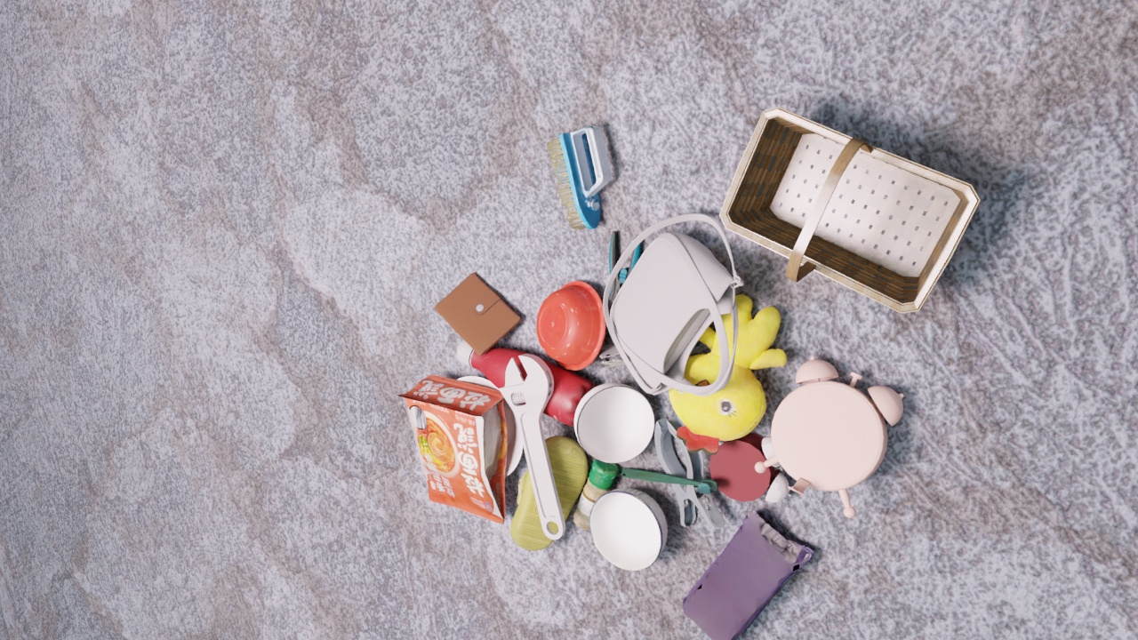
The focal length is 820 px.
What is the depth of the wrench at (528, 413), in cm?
117.9
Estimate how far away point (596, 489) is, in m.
1.200
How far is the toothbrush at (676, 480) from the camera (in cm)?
113.0
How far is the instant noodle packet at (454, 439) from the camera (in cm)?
130.7
